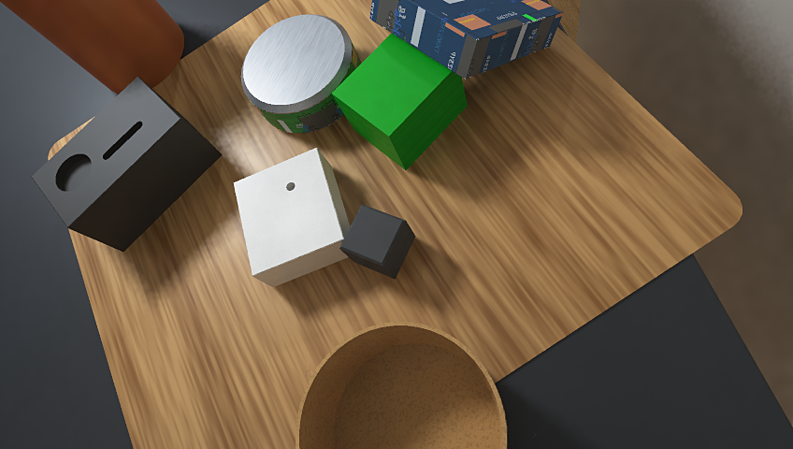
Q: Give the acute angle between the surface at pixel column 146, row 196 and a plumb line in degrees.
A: 0
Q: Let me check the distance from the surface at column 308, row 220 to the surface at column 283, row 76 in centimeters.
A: 11
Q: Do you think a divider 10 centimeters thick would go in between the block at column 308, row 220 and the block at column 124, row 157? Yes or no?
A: No
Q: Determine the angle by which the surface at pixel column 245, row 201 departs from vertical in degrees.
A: 90
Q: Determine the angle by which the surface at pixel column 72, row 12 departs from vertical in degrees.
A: 0
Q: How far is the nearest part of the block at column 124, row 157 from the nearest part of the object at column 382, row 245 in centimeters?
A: 14
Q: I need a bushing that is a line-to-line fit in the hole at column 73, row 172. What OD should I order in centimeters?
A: 3
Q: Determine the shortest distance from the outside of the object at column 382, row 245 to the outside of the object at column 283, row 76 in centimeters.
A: 8
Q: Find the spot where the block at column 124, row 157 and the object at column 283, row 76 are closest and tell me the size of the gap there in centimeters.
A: 4
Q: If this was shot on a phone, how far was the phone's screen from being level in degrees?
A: 25
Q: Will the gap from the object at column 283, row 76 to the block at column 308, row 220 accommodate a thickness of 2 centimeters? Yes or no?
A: Yes
